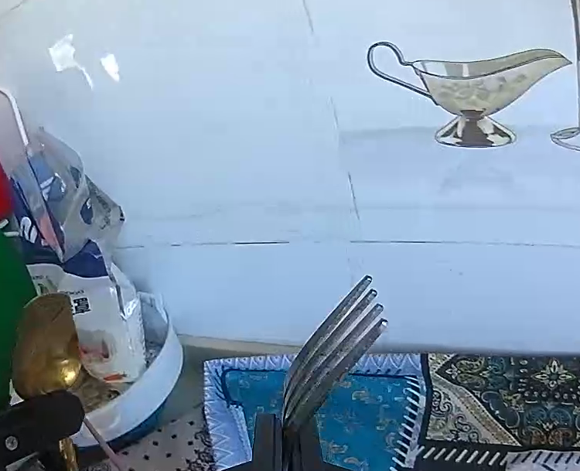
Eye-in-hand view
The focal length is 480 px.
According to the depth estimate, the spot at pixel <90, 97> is forty-one centimetres from the camera.
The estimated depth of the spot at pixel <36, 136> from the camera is forty-four centimetres.
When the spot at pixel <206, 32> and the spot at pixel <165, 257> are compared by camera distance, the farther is the spot at pixel <165, 257>.
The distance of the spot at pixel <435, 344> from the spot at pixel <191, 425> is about twenty-seven centimetres.
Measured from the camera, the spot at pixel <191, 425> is forty-seven centimetres away.
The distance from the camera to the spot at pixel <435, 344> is forty-two centimetres.
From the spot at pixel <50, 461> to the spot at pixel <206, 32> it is forty-two centimetres.
